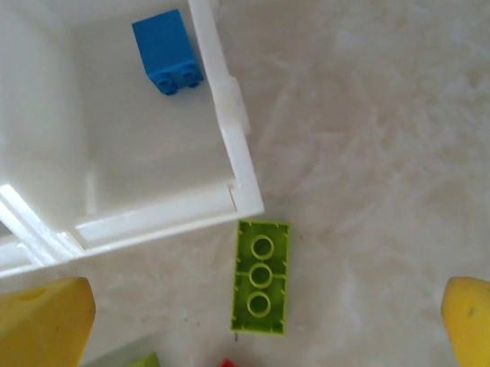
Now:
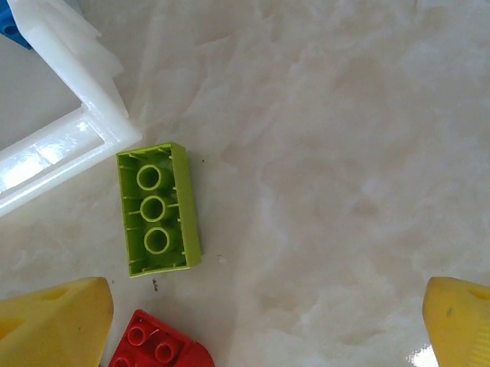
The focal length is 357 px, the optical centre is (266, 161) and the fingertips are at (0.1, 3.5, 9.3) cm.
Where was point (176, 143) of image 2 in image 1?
[290, 223]
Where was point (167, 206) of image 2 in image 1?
[274, 276]
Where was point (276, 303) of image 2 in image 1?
out of view
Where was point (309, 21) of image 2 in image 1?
[416, 138]
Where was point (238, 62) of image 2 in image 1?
[348, 158]
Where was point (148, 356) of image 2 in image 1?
out of view
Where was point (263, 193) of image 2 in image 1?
[348, 278]
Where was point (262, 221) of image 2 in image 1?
[342, 302]
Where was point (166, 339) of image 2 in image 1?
out of view
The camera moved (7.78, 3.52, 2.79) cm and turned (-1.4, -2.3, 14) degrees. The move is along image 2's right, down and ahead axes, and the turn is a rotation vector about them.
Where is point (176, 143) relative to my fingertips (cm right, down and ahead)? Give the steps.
Same point in image 1: (290, 223)
Lens distortion: small
Without the rotation = (290, 223) rotated by (1.4, 2.3, -14) degrees = (317, 205)
Parallax in x = 317 - 176 = 141 px
Pixels from centre = 317 - 266 = 51 px
Depth = (focal length * move right - pixels from centre * move ahead) / parallax = (357 * 7.78 - 51 * 2.79) / 141 = (2777.46 - 142.29) / 141 = 2635.17 / 141 = 18.7 cm
Right of the camera = (x - centre x) * depth / focal length = (176 - 266) * 18.7 / 357 = -4.7 cm
Down from the camera = (y - centre y) * depth / focal length = (143 - 161) * 18.7 / 357 = -0.9 cm
From the fingertips = (right, down, depth) - fingertips = (-4.7, -0.9, 18.7) - (0.1, 3.5, 9.3) = (-4.8, -4.4, 9.4) cm
Between the fingers? no
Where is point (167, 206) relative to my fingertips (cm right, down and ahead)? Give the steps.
Same point in image 1: (274, 276)
Lens distortion: small
Without the rotation = (274, 276) rotated by (1.4, 2.3, -14) degrees = (315, 260)
Parallax in x = 315 - 167 = 148 px
Pixels from centre = 315 - 266 = 49 px
Depth = (focal length * move right - pixels from centre * move ahead) / parallax = (357 * 7.78 - 49 * 2.79) / 148 = (2777.46 - 136.71) / 148 = 2640.75 / 148 = 17.8 cm
Right of the camera = (x - centre x) * depth / focal length = (167 - 266) * 17.8 / 357 = -4.9 cm
Down from the camera = (y - centre y) * depth / focal length = (206 - 161) * 17.8 / 357 = 2.2 cm
From the fingertips = (right, down, depth) - fingertips = (-4.9, 2.2, 17.8) - (0.1, 3.5, 9.3) = (-5.0, -1.3, 8.5) cm
Between the fingers? no
